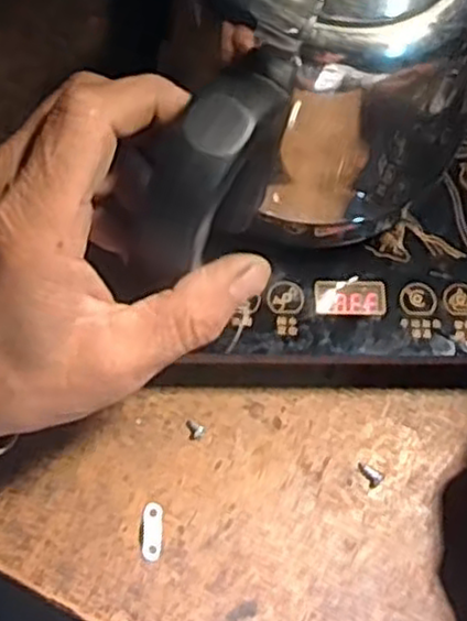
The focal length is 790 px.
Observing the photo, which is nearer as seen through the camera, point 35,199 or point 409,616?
point 35,199

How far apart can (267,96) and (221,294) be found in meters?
0.066

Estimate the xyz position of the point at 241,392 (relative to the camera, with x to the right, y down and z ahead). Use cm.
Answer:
(0.4, 4.0, 38.0)

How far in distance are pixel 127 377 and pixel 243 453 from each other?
0.125m

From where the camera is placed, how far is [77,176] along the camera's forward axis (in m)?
0.237

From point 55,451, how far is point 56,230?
0.528 feet

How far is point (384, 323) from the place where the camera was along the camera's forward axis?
1.151ft

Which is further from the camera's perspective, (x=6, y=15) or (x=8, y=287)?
(x=6, y=15)

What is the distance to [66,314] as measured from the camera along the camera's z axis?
25.1 cm

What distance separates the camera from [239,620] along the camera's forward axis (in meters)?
0.349

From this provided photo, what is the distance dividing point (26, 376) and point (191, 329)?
56 millimetres

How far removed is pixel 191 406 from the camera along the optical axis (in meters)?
0.377

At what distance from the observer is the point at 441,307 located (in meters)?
0.353

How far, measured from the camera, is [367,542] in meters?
0.362

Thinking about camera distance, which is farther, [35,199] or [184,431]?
[184,431]

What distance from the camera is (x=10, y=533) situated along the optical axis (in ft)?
1.165

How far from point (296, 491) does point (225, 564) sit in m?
0.046

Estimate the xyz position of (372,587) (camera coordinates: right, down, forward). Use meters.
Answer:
(0.063, 0.125, 0.356)

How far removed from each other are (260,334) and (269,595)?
0.117 meters

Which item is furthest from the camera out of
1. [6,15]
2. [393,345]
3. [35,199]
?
[6,15]

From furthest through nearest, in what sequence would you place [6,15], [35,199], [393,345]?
[6,15], [393,345], [35,199]

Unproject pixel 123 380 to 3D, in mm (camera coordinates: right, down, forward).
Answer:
(-36, 23, 263)

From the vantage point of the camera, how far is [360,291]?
0.355m
